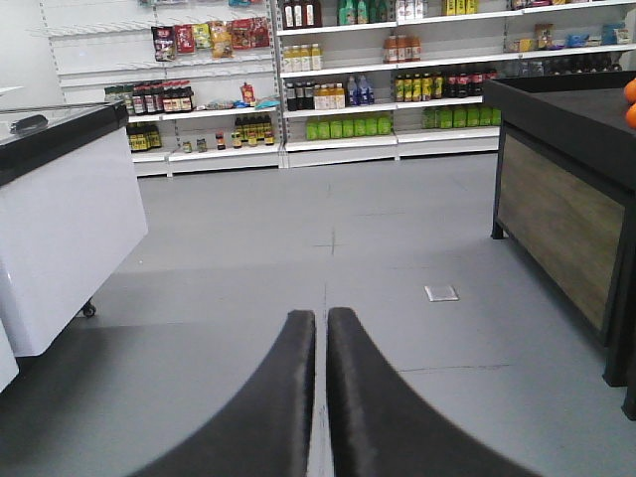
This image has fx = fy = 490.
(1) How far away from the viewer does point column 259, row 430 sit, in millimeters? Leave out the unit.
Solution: 69
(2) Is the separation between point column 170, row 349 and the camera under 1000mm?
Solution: no
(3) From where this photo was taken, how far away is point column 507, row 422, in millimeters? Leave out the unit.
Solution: 1328
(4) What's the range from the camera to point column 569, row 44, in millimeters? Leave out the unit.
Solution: 3796
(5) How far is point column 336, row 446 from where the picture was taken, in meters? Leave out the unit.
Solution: 0.097
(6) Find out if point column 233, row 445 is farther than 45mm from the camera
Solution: yes
